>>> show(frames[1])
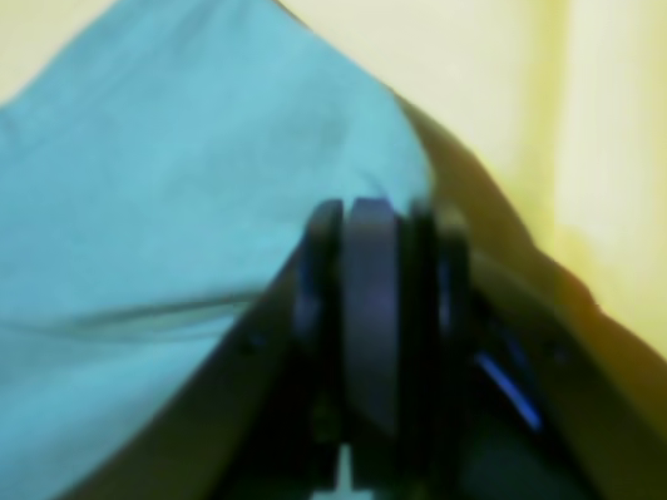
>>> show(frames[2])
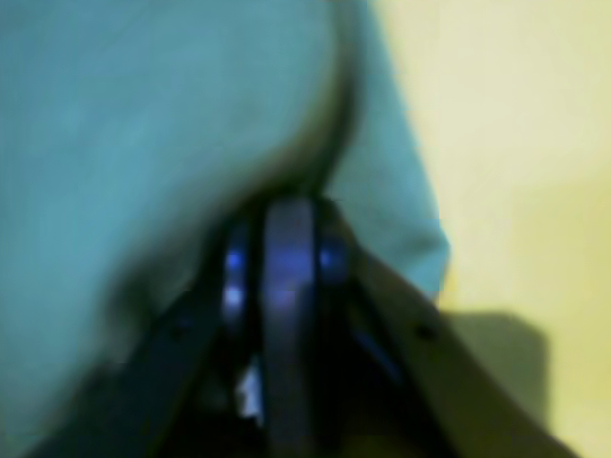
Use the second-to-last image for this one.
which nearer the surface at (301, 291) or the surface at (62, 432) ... the surface at (301, 291)
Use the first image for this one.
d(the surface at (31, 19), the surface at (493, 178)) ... 0.136 metres
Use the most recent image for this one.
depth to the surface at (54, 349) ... 0.119 metres
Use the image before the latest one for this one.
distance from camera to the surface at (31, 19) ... 0.198 metres
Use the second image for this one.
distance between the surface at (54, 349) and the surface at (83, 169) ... 0.036 metres
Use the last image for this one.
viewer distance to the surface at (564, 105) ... 0.123 metres
